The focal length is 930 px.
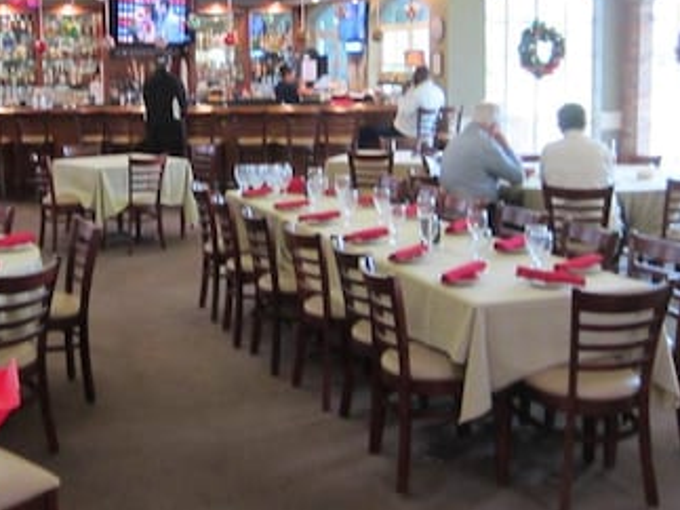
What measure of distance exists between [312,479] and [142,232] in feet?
19.5

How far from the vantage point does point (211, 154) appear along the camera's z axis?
903 centimetres

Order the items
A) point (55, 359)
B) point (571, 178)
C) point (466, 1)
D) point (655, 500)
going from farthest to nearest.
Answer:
point (466, 1), point (571, 178), point (55, 359), point (655, 500)

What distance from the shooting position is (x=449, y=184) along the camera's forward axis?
277 inches

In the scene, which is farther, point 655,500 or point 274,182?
point 274,182

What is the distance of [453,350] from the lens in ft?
13.8

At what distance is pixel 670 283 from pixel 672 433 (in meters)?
1.10

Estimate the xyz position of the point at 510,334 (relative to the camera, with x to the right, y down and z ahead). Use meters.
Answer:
(0.70, 0.32, 4.10)

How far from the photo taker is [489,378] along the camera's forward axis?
13.4 ft

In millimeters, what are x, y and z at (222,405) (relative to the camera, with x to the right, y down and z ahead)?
(-634, 798, 5054)

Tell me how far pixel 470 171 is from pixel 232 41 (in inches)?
330

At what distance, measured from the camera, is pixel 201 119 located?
1180 cm

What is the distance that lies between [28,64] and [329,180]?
784cm

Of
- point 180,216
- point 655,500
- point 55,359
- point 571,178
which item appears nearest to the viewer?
point 655,500

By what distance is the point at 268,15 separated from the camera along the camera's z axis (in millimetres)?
14618

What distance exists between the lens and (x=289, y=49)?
14.7 m

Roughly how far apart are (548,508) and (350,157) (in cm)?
531

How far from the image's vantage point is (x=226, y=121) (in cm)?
1185

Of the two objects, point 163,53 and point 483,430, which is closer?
point 483,430

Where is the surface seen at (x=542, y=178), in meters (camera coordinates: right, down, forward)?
(1.46, -0.58, 7.08)

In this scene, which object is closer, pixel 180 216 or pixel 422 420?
pixel 422 420

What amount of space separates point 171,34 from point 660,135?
6.95m

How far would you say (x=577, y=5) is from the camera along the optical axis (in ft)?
43.9
